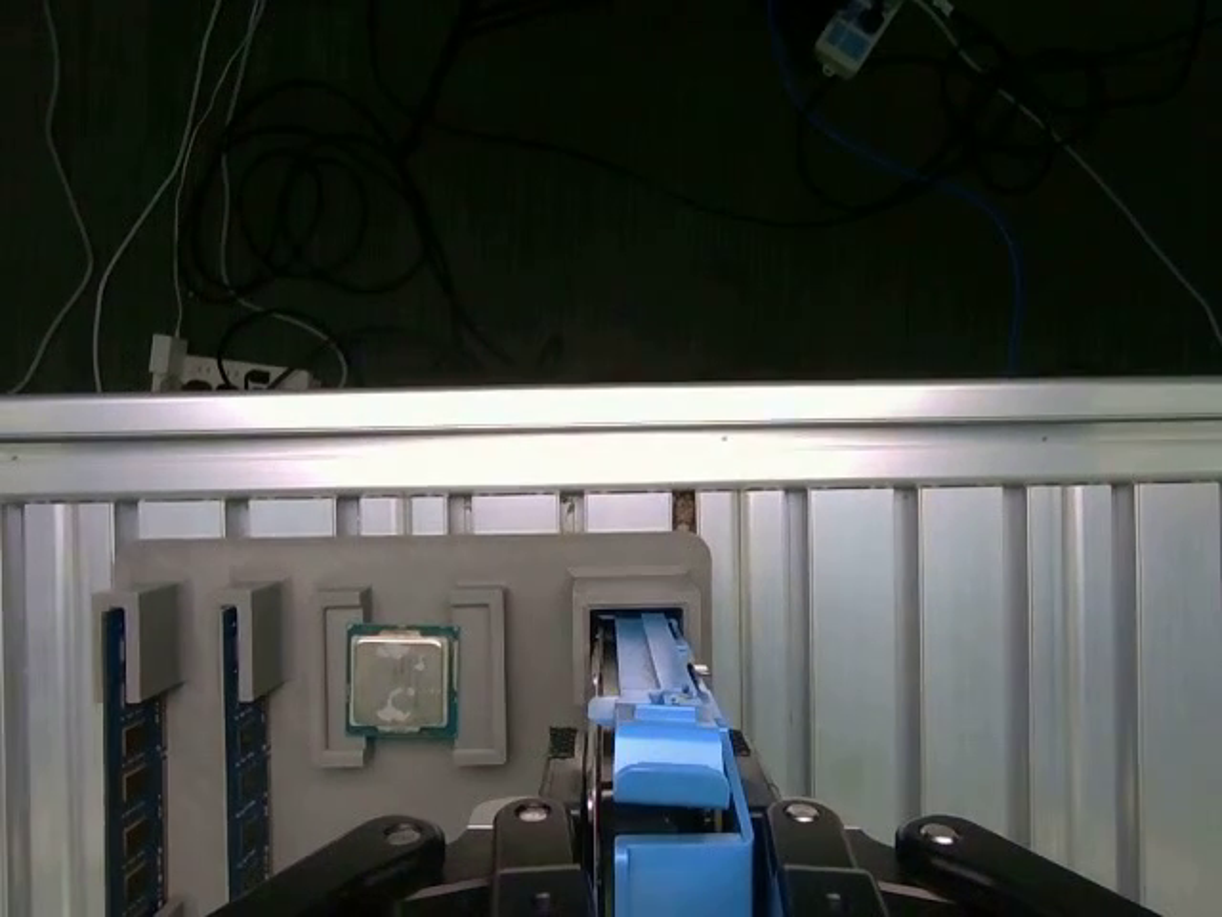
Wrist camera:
toward the grey tray at 516,572, the camera-relative depth direction for the disk: farther
In terms of distance from the viewer, the processor chip is, compared with the disk, farther.
The processor chip is placed, relative to the disk, to the left in this shot.
The way the disk must go, vertically in the frame, to land at the grey tray at 516,572 is up.
